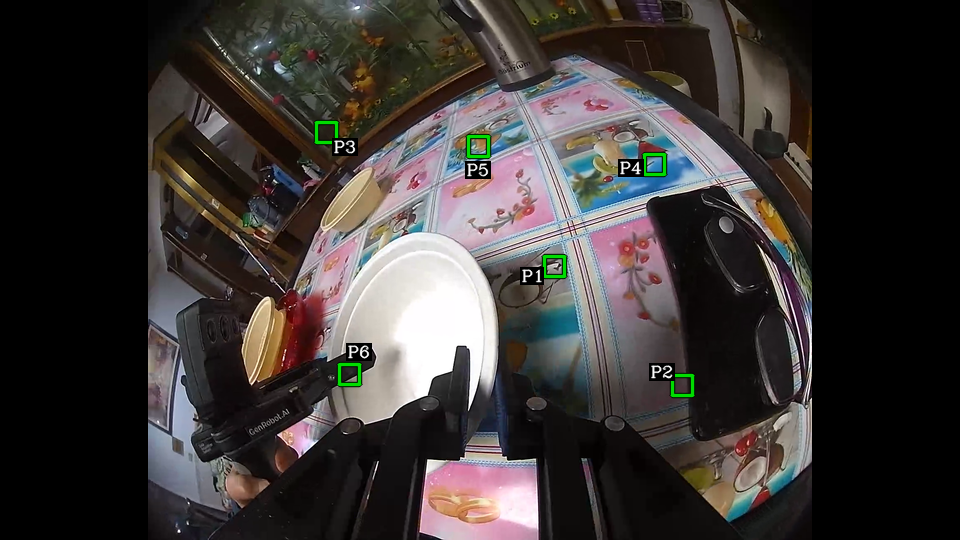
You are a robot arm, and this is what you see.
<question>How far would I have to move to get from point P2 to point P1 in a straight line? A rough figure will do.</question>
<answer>about 0.12 m</answer>
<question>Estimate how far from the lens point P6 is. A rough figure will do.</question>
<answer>about 0.16 m</answer>
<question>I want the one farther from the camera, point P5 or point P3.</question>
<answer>point P3</answer>
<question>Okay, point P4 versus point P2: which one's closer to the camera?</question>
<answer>point P2</answer>
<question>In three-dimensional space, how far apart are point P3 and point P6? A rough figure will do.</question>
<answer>about 1.65 m</answer>
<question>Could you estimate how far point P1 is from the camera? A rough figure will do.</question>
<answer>about 0.18 m</answer>
